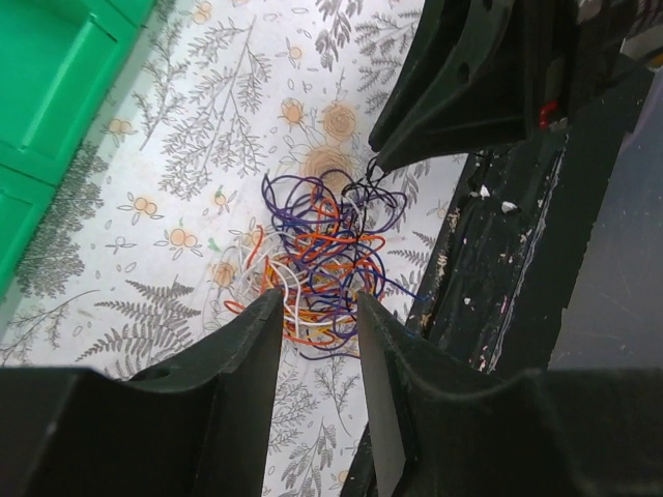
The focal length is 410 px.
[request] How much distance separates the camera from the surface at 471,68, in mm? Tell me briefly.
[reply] Roughly 163mm from the viewpoint.
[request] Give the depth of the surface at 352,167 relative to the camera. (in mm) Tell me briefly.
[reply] 333mm, roughly.
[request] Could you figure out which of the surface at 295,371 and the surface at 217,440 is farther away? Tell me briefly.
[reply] The surface at 295,371, I'd say.
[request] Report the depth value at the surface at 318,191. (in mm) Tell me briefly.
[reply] Around 327mm.
